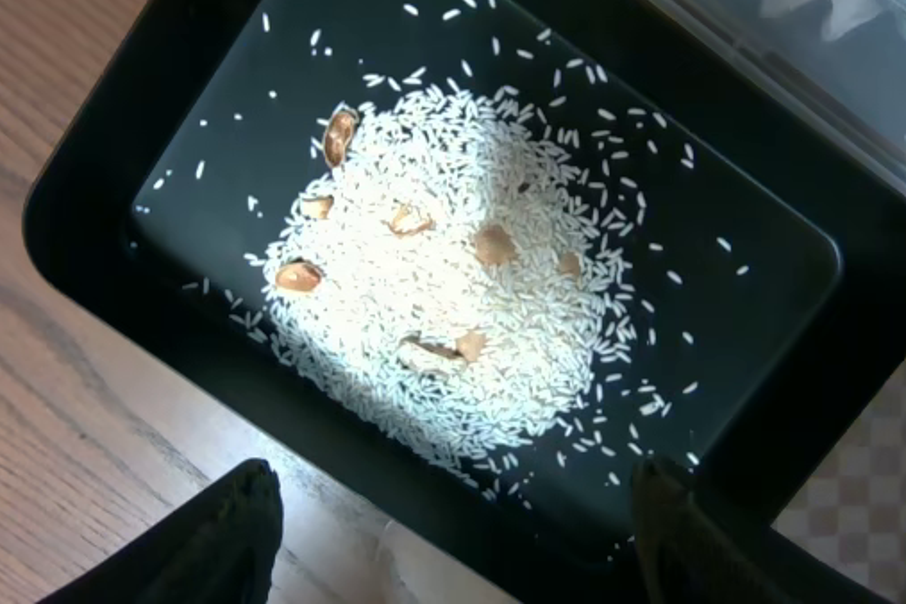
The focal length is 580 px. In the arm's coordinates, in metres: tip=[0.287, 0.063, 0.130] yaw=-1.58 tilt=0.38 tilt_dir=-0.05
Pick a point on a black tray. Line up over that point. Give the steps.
Black tray: at (846, 254)
Where the gripper would land: (444, 341)
Offset right in the image ≈ 0.159 m
Offset up in the image ≈ 0.036 m
Image right, in the arm's axes = (cos(yaw), sin(yaw)) = (cos(-1.58), sin(-1.58)) = (-0.009, -1.000)
Image up, in the arm's axes = (-sin(yaw), cos(yaw)) = (1.000, -0.009)
Move = offset right × image right + offset up × image up = 0.159 × (-0.009, -1.000) + 0.036 × (1.000, -0.009) = (0.035, -0.159) m
New position = tip + move = (0.287, 0.063) + (0.035, -0.159) = (0.322, -0.096) m
Length of the move = √(0.035² + (-0.159)²) = 0.163 m
Lined up to begin with (within 0.02 m)? 0.163 ≥ 0.02, so no
